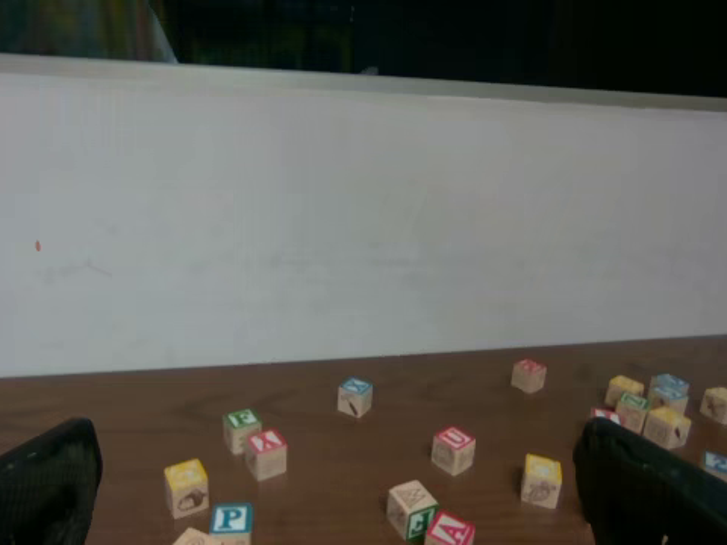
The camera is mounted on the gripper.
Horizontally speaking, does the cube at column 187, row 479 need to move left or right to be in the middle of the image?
right
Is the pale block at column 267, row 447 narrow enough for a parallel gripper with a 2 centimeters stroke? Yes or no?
No.
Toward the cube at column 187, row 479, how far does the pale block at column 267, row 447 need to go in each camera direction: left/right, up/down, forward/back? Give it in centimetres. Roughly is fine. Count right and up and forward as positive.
(-6, -1, -5)
